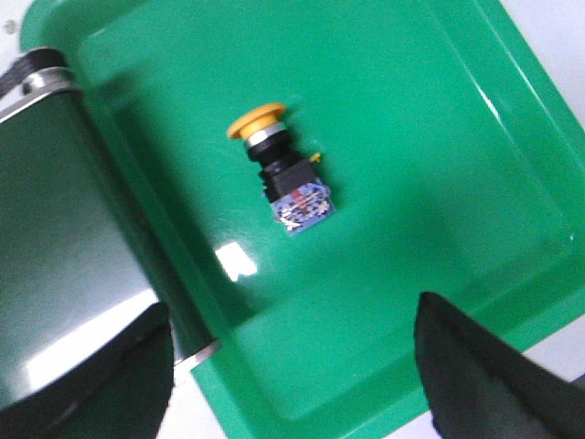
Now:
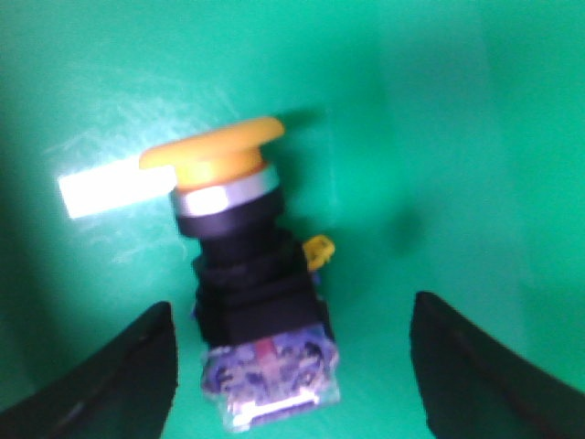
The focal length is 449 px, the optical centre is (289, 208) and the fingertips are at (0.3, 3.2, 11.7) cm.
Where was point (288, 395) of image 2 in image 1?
[312, 213]
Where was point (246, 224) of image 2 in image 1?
[275, 143]
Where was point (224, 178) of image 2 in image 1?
[263, 127]
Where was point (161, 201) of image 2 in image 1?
[240, 151]
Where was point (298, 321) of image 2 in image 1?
[307, 176]
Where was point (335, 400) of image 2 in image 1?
[333, 211]
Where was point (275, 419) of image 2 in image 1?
[309, 226]
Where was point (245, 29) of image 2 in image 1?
[258, 79]
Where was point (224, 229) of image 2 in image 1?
[266, 147]
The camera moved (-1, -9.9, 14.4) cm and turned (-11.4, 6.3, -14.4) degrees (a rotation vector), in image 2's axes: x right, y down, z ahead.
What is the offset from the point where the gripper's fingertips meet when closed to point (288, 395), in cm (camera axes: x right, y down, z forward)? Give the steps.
Match in image 1: (312, 213)
Lens distortion: small
With the camera's turn undone = (312, 213) rotated by (11.4, -6.3, 14.4) degrees = (272, 123)
Parallax in y = 123 - 395 = -272 px
Pixels from centre = 123 - 208 = -85 px
Depth = (focal length * move down - pixels from centre * move ahead) / parallax = (449 * (-9.9) - (-85) * 14.4) / (-272) = (-4445.1 - (-1224)) / (-272) = -3221.1 / (-272) = 11.8 cm
Right of the camera = (x - centre x) * depth / focal length = (288 - 289) * 11.8 / 449 = 0.0 cm
Down from the camera = (y - centre y) * depth / focal length = (395 - 208) * 11.8 / 449 = 4.9 cm
Offset = (right, down, depth) - fingertips = (0.0, 4.9, 11.8) - (0.3, 3.2, 11.7) = (-0.3, 1.7, 0.1) cm
Would closing now pinch that exact spot? maybe
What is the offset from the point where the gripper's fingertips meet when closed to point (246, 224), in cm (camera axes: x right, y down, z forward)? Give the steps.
Match in image 1: (275, 143)
Lens distortion: small
With the camera's turn undone = (275, 143) rotated by (11.4, -6.3, 14.4) degrees = (253, 40)
Parallax in y = 40 - 224 = -184 px
Pixels from centre = 40 - 208 = -168 px
Depth = (focal length * move down - pixels from centre * move ahead) / parallax = (449 * (-9.9) - (-168) * 14.4) / (-184) = (-4445.1 - (-2419.2)) / (-184) = -2025.9 / (-184) = 11.0 cm
Right of the camera = (x - centre x) * depth / focal length = (246 - 289) * 11.0 / 449 = -1.1 cm
Down from the camera = (y - centre y) * depth / focal length = (224 - 208) * 11.0 / 449 = 0.4 cm
Offset = (right, down, depth) - fingertips = (-1.1, 0.4, 11.0) - (0.3, 3.2, 11.7) = (-1.4, -2.8, -0.7) cm
Would closing now pinch that exact spot? no
